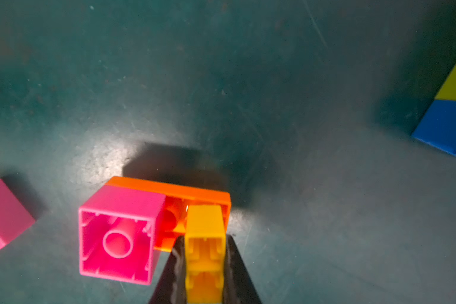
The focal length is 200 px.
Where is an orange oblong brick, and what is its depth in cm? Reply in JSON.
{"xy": [181, 196], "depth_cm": 9.8}
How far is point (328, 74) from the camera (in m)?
0.099
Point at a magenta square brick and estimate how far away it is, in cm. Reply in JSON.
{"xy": [118, 215], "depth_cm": 8.0}
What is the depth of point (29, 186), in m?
0.120
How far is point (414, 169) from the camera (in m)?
0.107
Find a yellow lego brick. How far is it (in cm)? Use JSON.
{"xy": [205, 235], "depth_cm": 7.3}
